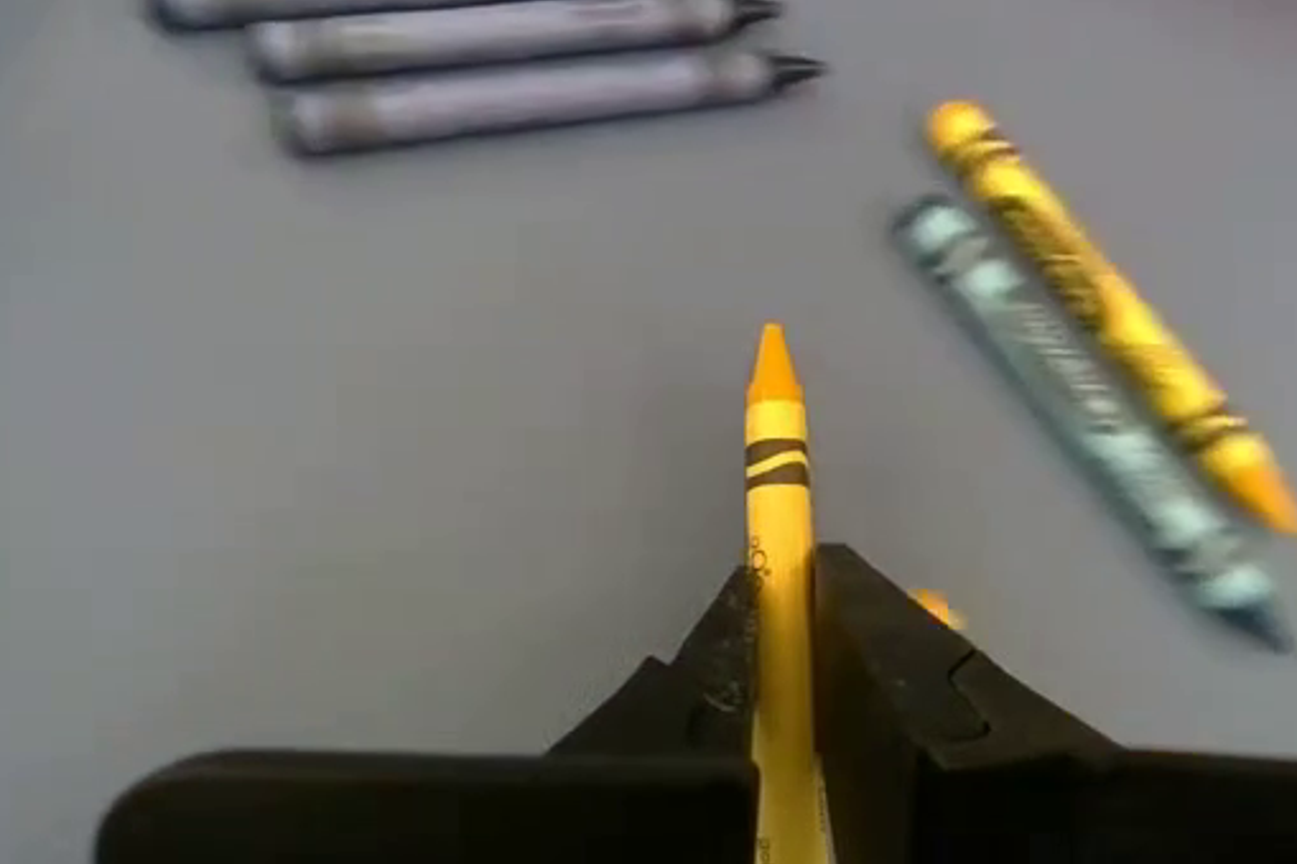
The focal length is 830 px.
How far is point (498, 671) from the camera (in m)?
0.11
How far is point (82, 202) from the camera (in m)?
0.12
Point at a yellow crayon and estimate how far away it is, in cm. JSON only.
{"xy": [1214, 434], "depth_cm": 13.3}
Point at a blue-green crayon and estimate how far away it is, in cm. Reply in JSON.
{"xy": [1023, 324], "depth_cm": 13.4}
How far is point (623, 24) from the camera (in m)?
0.14
